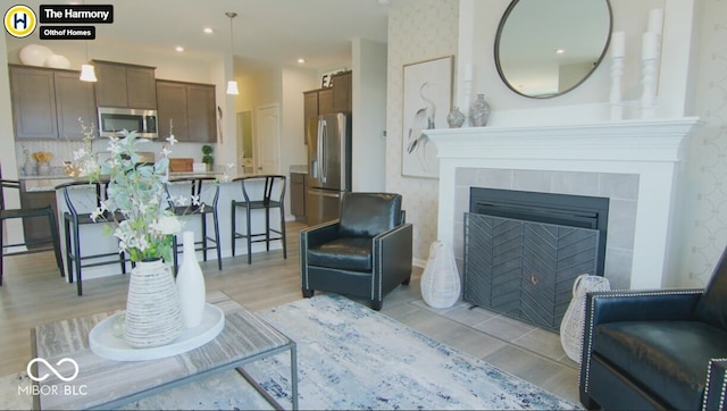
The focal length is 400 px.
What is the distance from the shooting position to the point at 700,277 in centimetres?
248

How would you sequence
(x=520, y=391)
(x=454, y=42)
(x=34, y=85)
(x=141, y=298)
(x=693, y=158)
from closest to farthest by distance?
(x=141, y=298)
(x=520, y=391)
(x=693, y=158)
(x=454, y=42)
(x=34, y=85)

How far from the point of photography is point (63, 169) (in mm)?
5730

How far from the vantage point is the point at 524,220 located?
116 inches

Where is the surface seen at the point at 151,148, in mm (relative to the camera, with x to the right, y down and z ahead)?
(-3482, -943, 6613)

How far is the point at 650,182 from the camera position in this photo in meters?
2.30

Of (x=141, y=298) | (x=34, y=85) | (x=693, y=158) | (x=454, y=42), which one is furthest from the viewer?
(x=34, y=85)

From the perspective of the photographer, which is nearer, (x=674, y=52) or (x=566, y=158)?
(x=674, y=52)

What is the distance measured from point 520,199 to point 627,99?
92 centimetres

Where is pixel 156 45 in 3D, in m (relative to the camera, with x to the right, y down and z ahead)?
(-3.10, -2.39, 6.02)

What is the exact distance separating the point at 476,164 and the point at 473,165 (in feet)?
0.11

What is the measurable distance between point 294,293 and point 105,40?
4.91 m

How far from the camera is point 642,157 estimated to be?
2.32m

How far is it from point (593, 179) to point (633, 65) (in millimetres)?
719

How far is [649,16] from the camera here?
233 centimetres

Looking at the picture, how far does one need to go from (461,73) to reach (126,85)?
5159 mm

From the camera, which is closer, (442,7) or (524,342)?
(524,342)

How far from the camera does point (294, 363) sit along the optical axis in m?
1.78

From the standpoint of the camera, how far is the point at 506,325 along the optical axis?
2.91 meters

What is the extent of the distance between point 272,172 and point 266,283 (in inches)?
164

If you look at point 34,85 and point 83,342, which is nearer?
point 83,342

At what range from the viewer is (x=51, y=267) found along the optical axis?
4344 mm

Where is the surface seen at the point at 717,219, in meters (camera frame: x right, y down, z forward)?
(2.10, 0.08, 2.38)
